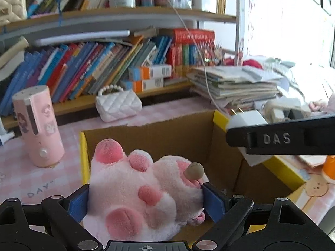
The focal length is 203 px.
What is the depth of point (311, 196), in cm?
29.2
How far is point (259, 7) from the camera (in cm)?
103.8
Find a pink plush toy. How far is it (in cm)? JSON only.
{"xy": [137, 189], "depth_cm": 12.0}
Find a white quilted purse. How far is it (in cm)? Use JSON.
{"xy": [118, 105], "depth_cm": 55.9}
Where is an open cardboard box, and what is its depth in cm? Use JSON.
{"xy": [164, 135], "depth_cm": 33.5}
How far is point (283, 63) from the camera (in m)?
1.257
